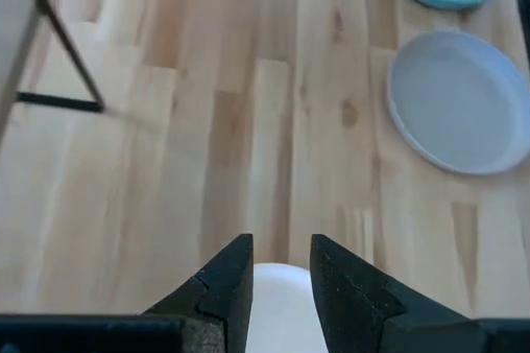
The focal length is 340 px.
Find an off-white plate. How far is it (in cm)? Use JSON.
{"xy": [460, 97], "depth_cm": 41.0}
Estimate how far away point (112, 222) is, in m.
0.31
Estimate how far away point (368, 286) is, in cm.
7.0
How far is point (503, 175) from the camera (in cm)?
38.9
